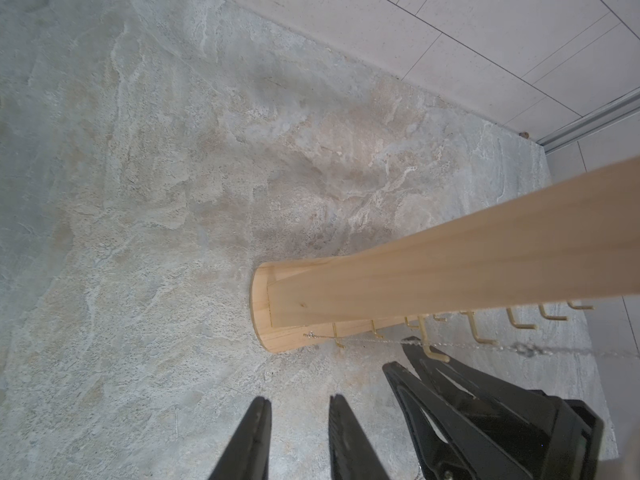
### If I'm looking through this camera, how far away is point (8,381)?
around 17.0cm

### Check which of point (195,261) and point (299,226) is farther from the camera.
point (299,226)

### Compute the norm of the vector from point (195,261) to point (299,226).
around 11.9cm

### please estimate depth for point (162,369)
around 21.6cm

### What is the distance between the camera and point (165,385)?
around 21.5cm

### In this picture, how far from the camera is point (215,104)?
around 30.1cm

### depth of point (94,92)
around 24.4cm

